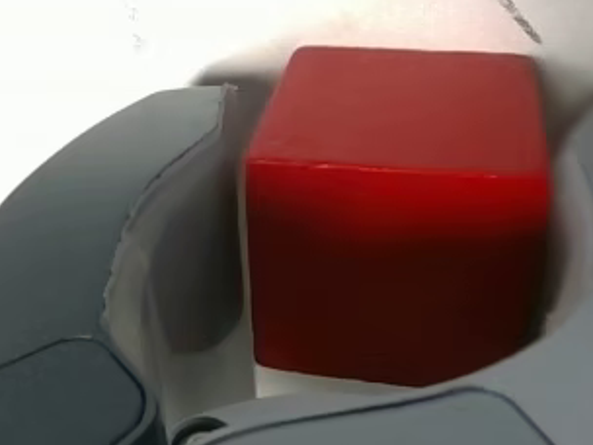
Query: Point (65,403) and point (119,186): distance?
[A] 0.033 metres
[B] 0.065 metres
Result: A
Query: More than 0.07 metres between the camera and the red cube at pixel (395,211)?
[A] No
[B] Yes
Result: B
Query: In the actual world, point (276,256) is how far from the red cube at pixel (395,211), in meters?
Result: 0.019 metres
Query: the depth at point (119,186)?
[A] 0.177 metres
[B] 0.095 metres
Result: B
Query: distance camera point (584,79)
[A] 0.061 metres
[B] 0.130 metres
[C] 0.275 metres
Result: B
